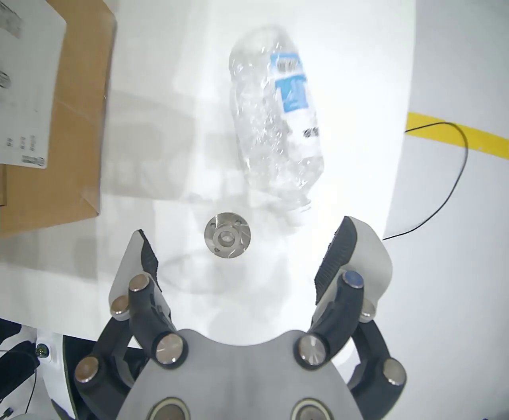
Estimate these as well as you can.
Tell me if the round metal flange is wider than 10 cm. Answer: No
